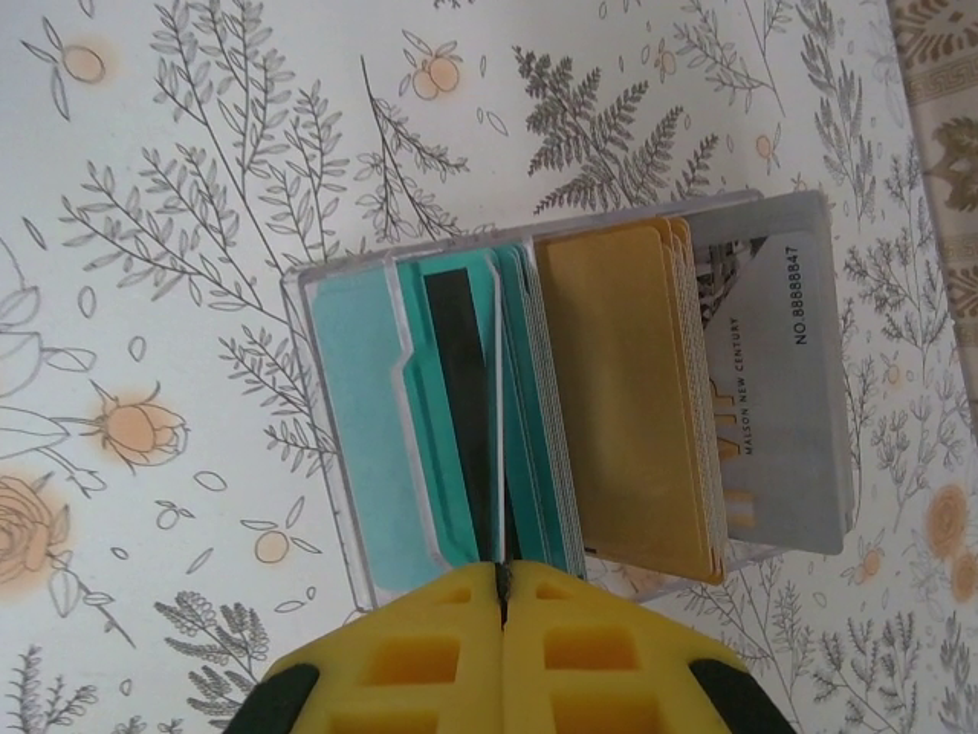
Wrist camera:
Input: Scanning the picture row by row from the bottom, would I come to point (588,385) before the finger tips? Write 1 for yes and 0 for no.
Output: 0
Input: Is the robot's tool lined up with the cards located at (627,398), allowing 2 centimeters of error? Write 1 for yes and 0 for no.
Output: 0
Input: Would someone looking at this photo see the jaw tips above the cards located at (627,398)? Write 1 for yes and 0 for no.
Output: 0
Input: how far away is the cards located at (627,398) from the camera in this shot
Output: 15.5 centimeters
